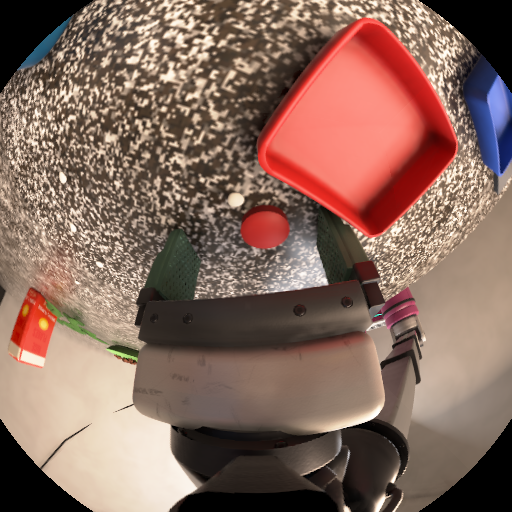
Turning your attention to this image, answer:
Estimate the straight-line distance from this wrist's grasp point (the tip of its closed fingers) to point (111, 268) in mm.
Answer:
161

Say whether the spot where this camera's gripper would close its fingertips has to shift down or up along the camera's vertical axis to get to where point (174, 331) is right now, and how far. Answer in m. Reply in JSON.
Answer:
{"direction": "down", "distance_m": 0.044}

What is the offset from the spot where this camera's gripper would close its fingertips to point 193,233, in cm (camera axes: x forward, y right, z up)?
(-0.4, -4.3, 0.2)

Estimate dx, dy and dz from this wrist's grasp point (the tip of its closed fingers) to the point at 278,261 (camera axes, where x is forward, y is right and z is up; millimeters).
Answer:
(22, 22, -19)

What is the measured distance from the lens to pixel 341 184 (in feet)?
0.314

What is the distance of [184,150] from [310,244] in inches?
4.31

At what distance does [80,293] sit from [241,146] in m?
0.351

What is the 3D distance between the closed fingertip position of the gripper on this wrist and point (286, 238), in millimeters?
25

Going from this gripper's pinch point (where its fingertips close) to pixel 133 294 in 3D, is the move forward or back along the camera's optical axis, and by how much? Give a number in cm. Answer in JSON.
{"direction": "forward", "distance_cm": 6.8}

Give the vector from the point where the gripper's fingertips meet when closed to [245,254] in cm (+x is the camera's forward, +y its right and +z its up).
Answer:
(1.5, -0.6, -1.3)

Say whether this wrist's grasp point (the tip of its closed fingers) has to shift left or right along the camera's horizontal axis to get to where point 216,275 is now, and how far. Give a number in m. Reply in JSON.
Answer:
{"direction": "left", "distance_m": 0.034}

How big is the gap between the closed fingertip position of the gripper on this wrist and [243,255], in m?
0.022

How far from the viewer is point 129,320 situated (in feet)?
0.917

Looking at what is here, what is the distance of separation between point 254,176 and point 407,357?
43.7cm

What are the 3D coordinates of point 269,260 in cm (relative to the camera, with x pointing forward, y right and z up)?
(15.1, 1.1, -0.4)

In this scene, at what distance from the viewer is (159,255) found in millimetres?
106

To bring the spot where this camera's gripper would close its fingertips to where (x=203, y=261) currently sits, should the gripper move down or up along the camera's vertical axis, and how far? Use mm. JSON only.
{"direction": "down", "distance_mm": 19}

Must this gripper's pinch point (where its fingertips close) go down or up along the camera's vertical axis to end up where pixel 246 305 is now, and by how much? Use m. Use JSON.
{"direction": "down", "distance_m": 0.033}

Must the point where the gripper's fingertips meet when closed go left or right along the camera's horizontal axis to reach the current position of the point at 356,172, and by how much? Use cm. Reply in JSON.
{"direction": "right", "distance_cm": 6.2}

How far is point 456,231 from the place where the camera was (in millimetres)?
121
